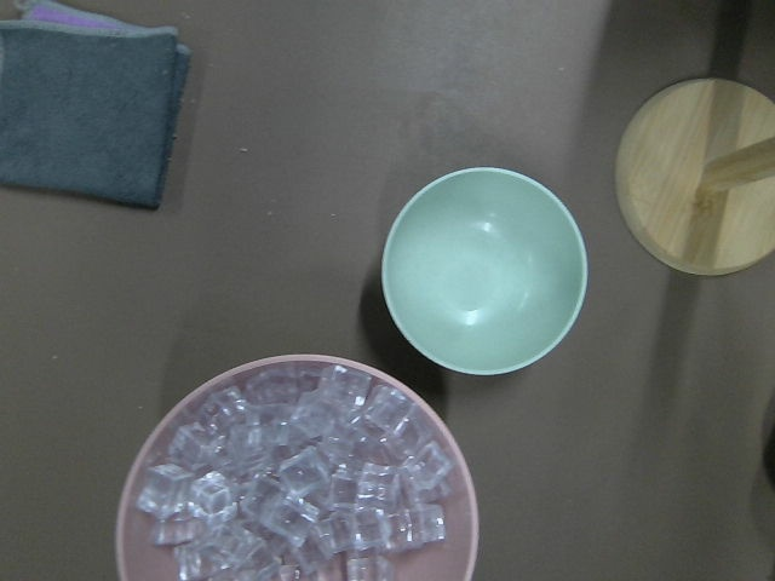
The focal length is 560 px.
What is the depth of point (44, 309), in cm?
39.5
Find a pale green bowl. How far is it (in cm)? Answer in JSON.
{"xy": [484, 270], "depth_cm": 41.0}
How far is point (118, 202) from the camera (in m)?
0.401
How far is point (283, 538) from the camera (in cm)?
34.7
